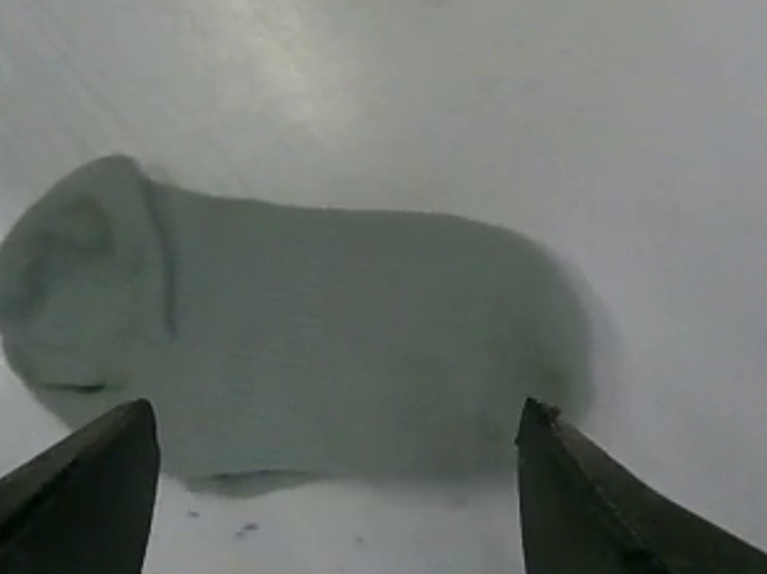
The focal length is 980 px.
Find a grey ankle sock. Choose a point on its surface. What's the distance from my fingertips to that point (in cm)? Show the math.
Where the fingertips would meet: pixel (334, 430), depth: about 14.9 cm
Grey ankle sock: pixel (303, 340), depth: about 29.1 cm
Forward = object depth - fingertip depth = 29.1 - 14.9 = 14.2 cm
Right of the fingertips: about -1.4 cm
Down from the fingertips: about -0.9 cm
Distance = sqrt(forward^2 + right^2 + down^2) = sqrt(14.2^2 + (-1.4)^2 + (-0.9)^2) = 14.3 cm
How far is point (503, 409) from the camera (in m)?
0.293
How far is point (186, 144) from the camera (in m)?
0.290
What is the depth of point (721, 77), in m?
0.296
